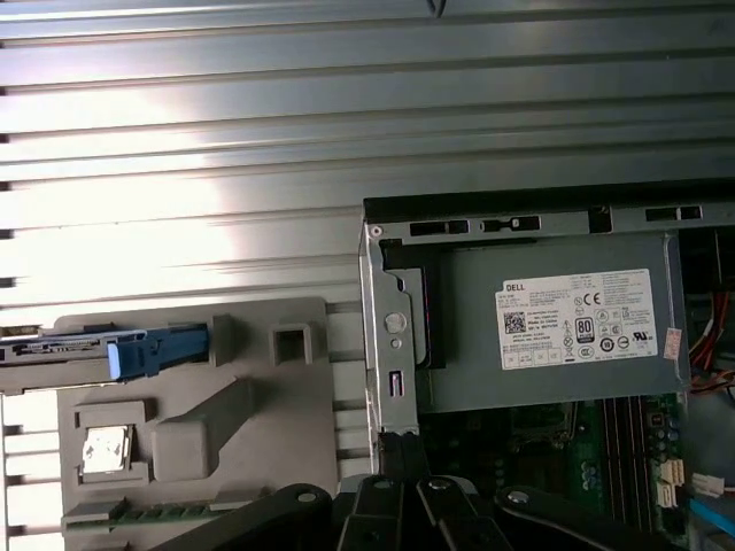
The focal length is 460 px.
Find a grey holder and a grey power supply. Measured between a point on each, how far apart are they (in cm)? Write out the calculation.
Grey holder: at (286, 425), depth: about 36.2 cm
Grey power supply: at (551, 356), depth: about 21.7 cm
Difference across the image: about 17.2 cm
Depth difference = 36.2 - 21.7 = 14.5 cm
Distance = sqrt(difference across the image^2 + depth difference^2) = sqrt(17.2^2 + 14.5^2) = 22.5 cm
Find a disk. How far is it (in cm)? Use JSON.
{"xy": [59, 340], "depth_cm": 22.0}
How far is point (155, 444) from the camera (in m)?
0.223
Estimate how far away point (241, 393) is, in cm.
33.5
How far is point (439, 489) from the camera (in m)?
0.110
